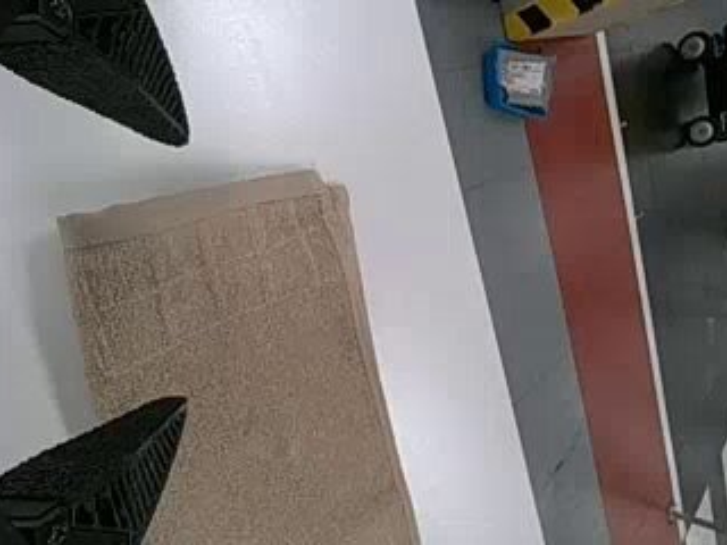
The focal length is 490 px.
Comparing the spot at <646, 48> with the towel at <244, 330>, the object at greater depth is the spot at <646, 48>.
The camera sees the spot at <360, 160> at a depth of 0.34 m.
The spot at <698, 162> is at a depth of 3.36 m.
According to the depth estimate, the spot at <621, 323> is 2.48 m from the camera.
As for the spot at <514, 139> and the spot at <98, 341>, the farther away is the spot at <514, 139>.
